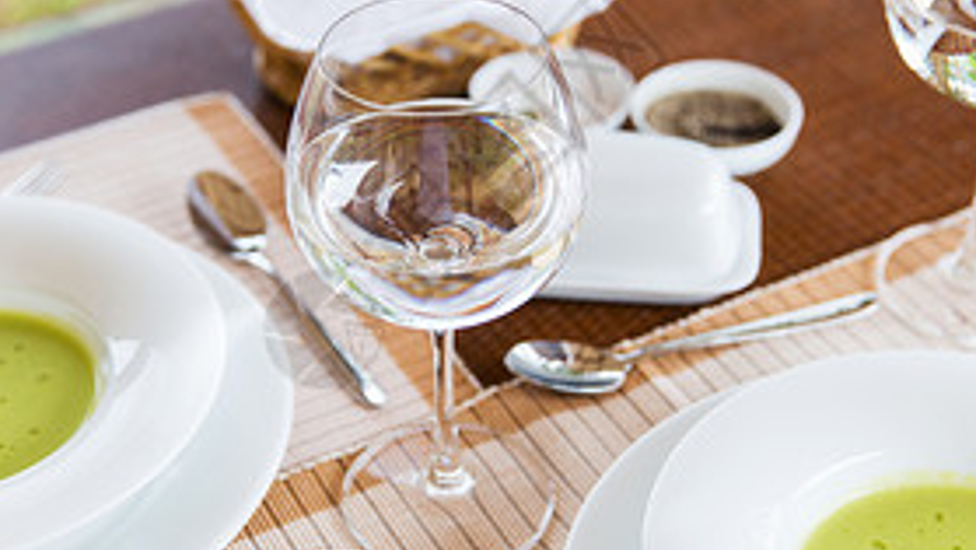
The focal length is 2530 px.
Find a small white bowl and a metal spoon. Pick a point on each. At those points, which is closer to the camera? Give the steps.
Small white bowl: pixel (729, 85), depth ≈ 133.5 cm
Metal spoon: pixel (620, 362), depth ≈ 114.6 cm
Compare the depths: 114.6 < 133.5
Closer: metal spoon
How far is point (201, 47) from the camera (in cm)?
143.5
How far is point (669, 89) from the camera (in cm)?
133.4
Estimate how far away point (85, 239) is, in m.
1.14
